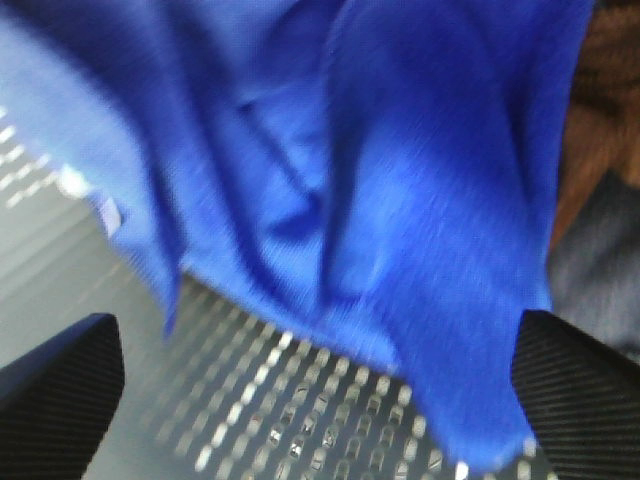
move to the perforated grey basket located at (301, 419) in tool frame: left 0.01 m, down 0.09 m, forward 0.07 m
the towel located at (400, 200) from gripper fingertips: 0.06 m
